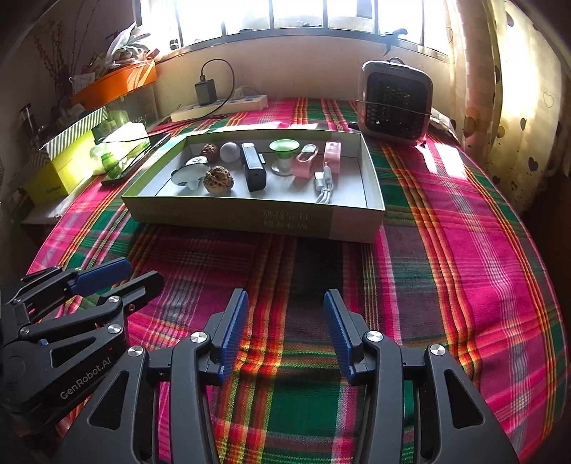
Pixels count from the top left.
Question: what depth is the surface at (405, 232) at
Report lengths in cm. Digits only.
Answer: 17.5

Question: Depth-wise, which is further back, the surface at (337, 344) or the brown walnut located at (218, 180)?
Answer: brown walnut located at (218, 180)

Question: Locate the shallow green-rimmed cardboard tray and estimate the distance from the camera (cm).
Answer: (250, 214), 16.5cm

